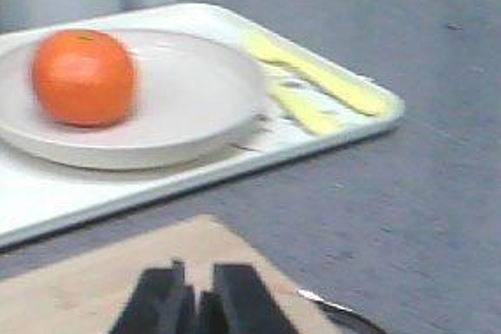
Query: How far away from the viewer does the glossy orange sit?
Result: Roughly 53.2 centimeters.
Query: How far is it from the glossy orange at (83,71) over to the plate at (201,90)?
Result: Roughly 12.1 centimeters.
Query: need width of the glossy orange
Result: Roughly 6.4 centimeters.
